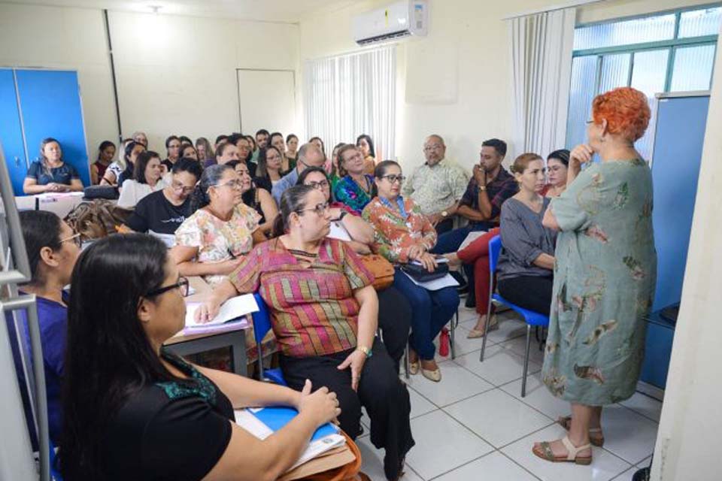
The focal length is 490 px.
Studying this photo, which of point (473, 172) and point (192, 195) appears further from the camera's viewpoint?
point (473, 172)

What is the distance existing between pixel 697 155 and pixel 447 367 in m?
1.77

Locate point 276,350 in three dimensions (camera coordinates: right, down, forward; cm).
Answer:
(-39, 51, 229)

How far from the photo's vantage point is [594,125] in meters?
1.95

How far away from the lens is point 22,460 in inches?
25.7

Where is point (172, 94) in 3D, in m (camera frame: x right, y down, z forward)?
(-2.90, -2.25, 7.56)

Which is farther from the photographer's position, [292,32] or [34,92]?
[292,32]

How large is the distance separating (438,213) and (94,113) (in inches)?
210

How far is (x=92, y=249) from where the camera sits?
105 cm

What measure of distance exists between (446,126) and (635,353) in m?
3.83

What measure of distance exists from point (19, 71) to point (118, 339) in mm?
6708

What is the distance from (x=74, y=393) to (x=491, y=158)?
3947 millimetres

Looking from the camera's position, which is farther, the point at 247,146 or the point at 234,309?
the point at 247,146

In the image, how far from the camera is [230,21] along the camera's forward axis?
25.5 ft

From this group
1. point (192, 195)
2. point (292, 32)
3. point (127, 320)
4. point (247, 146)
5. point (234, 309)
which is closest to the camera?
point (127, 320)

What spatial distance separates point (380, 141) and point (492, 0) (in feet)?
7.50

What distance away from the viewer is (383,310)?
264cm

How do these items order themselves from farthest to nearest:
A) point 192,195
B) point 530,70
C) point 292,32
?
1. point 292,32
2. point 530,70
3. point 192,195

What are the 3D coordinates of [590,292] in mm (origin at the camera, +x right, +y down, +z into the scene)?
(921, 210, 1974)

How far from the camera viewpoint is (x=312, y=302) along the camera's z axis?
2.08m

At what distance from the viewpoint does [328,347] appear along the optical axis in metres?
2.07

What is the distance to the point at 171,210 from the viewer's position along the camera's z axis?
3.25 m

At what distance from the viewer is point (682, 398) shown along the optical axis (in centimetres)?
151
